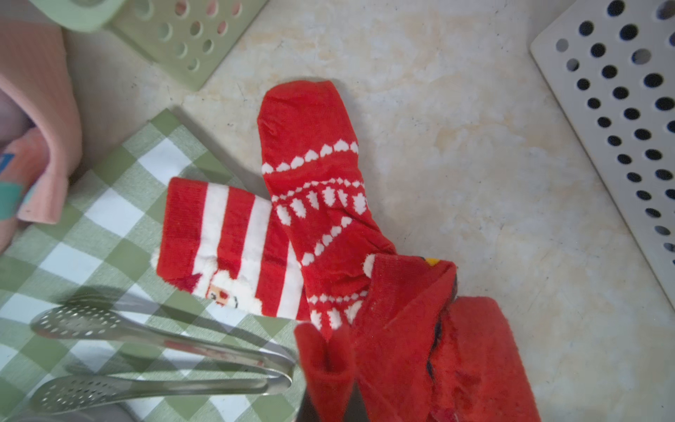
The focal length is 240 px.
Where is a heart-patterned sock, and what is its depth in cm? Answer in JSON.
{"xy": [317, 175], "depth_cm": 16.6}
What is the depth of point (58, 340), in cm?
17.6
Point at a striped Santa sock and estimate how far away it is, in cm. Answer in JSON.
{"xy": [226, 248], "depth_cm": 16.1}
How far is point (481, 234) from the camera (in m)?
0.194
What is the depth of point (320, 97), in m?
0.167
